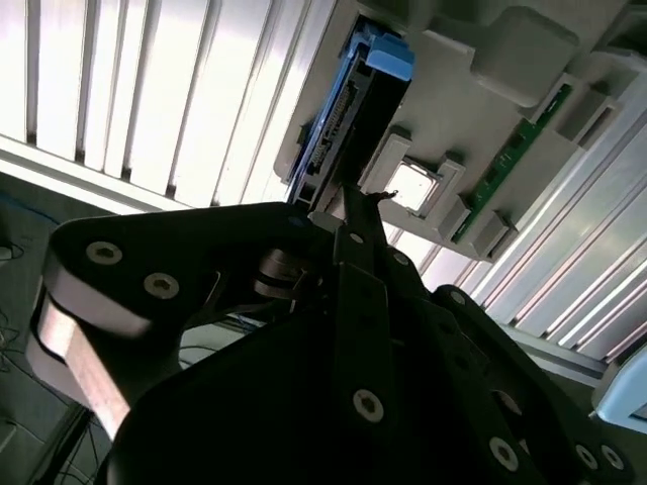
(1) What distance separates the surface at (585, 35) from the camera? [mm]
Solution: Somewhere near 264 mm.
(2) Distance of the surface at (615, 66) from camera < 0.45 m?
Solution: yes
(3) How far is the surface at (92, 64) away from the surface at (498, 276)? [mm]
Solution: The distance is about 385 mm.
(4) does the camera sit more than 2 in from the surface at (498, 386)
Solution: yes
